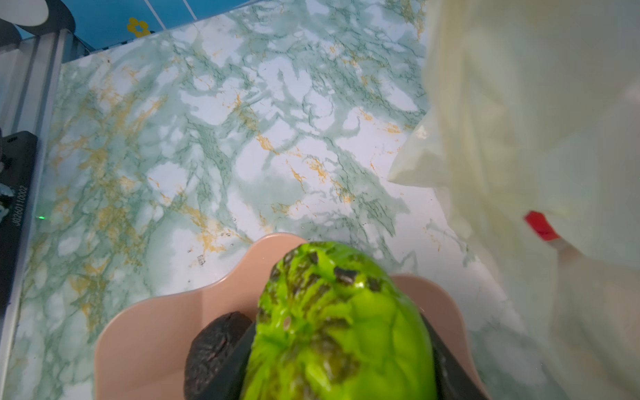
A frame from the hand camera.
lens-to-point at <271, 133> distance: 266 mm.
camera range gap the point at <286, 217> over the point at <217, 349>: 97 mm.
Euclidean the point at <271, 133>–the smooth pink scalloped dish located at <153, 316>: 188 mm.
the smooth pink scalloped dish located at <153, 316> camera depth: 143 mm.
